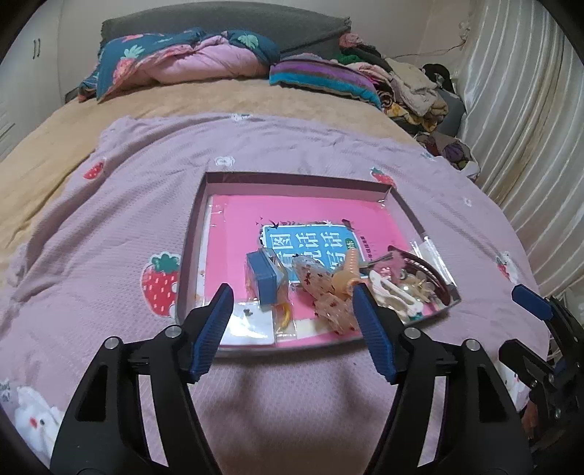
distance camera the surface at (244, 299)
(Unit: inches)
8.3in
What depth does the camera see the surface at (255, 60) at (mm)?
894mm
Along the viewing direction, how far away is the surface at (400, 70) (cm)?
132.1cm
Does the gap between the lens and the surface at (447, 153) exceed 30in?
yes
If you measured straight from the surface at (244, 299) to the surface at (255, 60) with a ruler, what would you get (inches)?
46.3in
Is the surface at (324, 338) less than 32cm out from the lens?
yes
